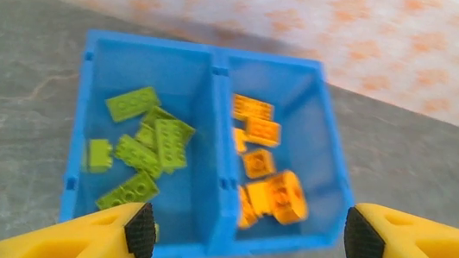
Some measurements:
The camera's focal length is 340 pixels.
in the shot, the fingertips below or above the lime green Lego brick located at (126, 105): Below.
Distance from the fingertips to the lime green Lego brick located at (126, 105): 39 centimeters.
